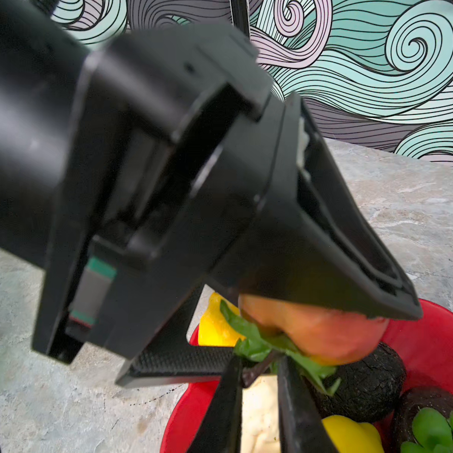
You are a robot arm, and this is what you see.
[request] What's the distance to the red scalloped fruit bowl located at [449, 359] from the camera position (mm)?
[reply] 214 millimetres
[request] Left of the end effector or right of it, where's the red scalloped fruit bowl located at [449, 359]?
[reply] right
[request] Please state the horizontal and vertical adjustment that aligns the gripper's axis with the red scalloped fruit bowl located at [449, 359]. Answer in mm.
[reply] 161 millimetres right, then 105 millimetres down
